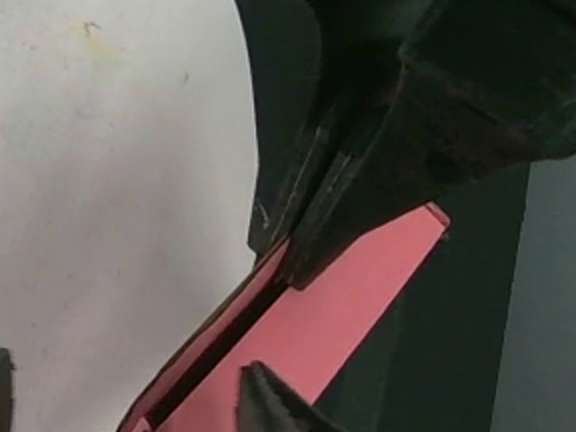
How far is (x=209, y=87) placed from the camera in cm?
36.9

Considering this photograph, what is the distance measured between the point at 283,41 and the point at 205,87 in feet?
0.79

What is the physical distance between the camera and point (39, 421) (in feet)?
0.94

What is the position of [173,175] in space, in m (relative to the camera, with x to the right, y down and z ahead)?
(-0.051, -0.018, 0.346)

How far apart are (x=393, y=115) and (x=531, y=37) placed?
3.4cm

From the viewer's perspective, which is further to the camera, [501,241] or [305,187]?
[501,241]

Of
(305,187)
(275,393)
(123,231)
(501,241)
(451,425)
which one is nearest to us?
(275,393)

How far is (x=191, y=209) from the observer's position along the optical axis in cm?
34.7

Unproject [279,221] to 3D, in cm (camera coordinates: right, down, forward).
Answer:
(-0.3, 0.1, 17.8)

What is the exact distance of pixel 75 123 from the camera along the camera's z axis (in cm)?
32.5

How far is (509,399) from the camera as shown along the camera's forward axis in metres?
0.43

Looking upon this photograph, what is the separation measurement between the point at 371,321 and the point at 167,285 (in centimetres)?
14.0

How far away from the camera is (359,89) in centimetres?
13.8

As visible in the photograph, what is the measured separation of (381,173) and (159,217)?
207 mm

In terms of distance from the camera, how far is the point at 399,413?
38.4 cm

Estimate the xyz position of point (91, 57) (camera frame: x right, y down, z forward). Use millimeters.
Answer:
(-85, -69, 337)

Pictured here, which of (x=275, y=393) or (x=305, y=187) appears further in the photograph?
(x=305, y=187)

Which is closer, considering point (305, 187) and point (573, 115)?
point (573, 115)

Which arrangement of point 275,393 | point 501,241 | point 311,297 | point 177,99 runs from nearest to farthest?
point 275,393 < point 311,297 < point 177,99 < point 501,241

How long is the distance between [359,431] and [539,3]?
30.2cm

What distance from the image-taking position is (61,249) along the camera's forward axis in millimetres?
307

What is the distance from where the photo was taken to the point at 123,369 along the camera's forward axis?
31.0 centimetres

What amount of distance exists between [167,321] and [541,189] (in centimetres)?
25.8
